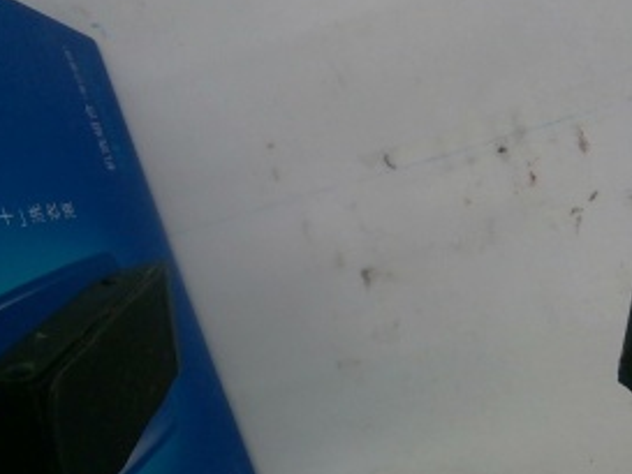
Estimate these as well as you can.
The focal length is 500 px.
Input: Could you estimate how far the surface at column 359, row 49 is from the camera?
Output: 20.6 cm.
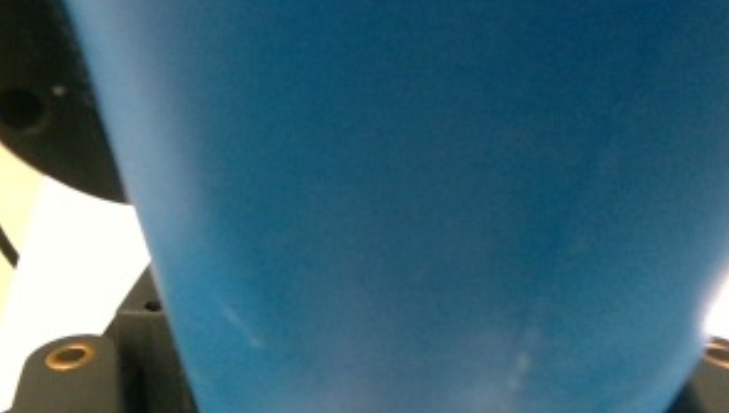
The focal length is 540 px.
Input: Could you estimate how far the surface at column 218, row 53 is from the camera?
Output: 3.5 cm.
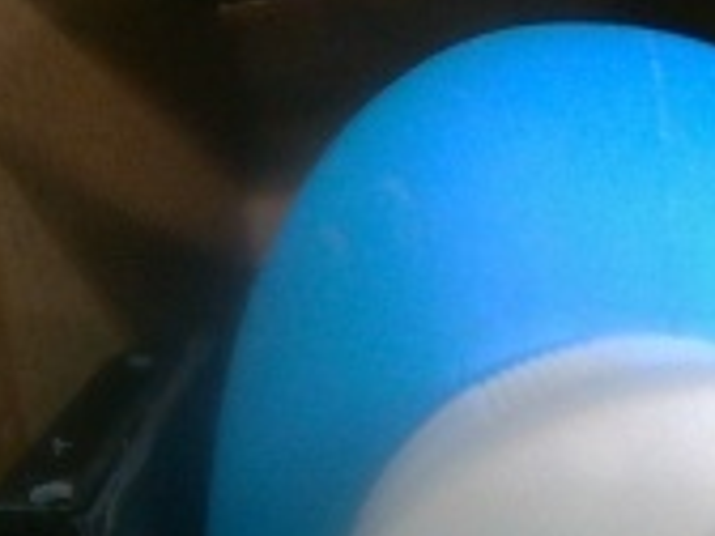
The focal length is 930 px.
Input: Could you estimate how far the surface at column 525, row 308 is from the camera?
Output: 7.4 cm.
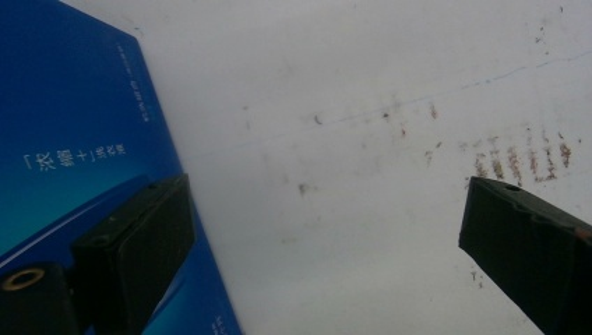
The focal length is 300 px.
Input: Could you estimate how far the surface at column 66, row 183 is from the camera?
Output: 11.4 cm.
